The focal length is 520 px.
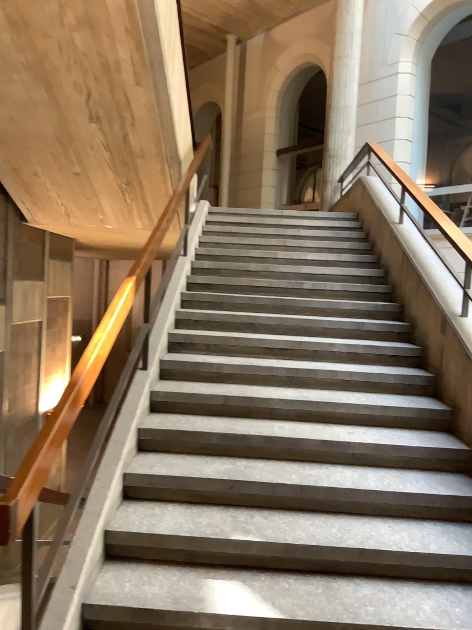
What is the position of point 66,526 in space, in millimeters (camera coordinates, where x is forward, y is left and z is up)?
(2158, 694, -898)

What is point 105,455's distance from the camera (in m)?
2.61

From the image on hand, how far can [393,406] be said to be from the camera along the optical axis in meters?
3.52

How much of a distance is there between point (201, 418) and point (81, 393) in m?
1.39

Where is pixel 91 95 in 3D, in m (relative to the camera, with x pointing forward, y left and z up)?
(4.81, 1.32, 1.94)

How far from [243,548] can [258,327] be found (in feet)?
6.88

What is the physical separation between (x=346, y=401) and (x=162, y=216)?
1.89 metres

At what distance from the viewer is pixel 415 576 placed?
244 centimetres

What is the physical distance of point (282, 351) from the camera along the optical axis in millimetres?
4023

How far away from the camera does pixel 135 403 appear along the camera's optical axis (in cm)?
288

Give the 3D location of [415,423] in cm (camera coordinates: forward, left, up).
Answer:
(336, -115, -74)

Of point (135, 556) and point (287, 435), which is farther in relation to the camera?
point (287, 435)

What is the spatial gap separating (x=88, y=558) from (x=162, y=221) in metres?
2.40

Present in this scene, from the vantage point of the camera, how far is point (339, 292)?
4.82 metres

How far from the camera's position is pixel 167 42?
14.0 ft

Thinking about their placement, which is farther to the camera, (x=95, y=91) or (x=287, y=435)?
(x=95, y=91)

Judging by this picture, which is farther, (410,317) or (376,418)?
(410,317)

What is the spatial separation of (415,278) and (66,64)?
3475 mm

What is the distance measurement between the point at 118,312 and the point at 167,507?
3.33 feet

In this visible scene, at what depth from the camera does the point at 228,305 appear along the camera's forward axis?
459 cm

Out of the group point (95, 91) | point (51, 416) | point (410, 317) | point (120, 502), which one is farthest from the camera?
point (95, 91)

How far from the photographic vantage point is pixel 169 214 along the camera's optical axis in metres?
3.94

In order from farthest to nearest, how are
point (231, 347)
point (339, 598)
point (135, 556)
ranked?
point (231, 347), point (135, 556), point (339, 598)
